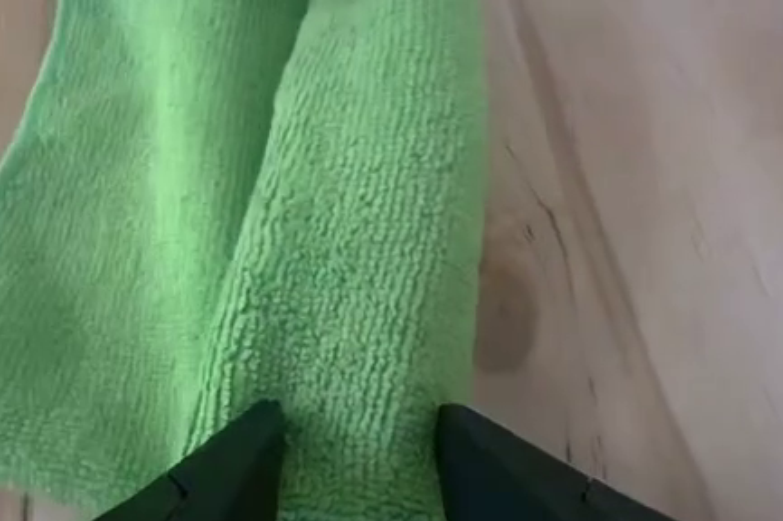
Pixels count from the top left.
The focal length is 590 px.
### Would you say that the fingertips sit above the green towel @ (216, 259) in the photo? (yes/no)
No

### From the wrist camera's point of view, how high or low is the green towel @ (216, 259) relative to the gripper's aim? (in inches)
up: 1

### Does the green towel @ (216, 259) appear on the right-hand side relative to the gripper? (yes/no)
No

